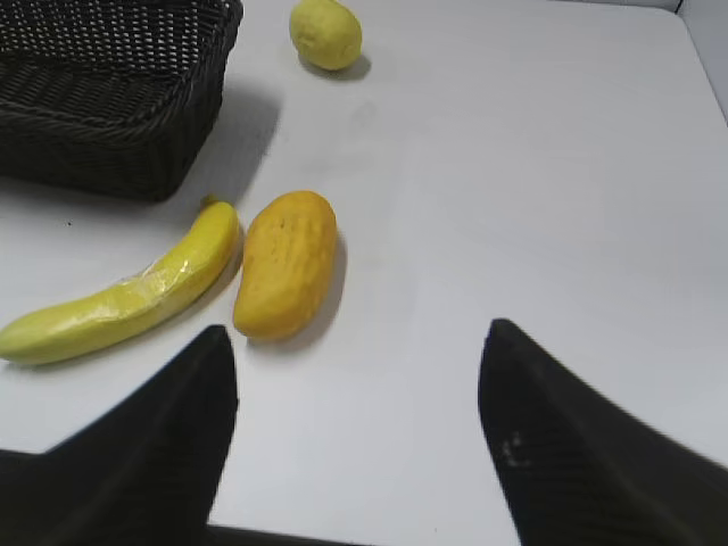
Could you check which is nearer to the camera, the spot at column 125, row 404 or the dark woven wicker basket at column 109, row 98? The spot at column 125, row 404.
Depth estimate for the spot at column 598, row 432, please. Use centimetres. ~7.8 cm.
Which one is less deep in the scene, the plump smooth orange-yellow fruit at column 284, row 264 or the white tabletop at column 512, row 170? The plump smooth orange-yellow fruit.
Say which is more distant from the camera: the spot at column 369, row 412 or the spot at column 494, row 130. The spot at column 494, row 130.
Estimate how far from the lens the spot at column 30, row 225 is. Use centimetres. ~44.0 cm.
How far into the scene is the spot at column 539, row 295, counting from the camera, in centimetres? ~40.5 cm.
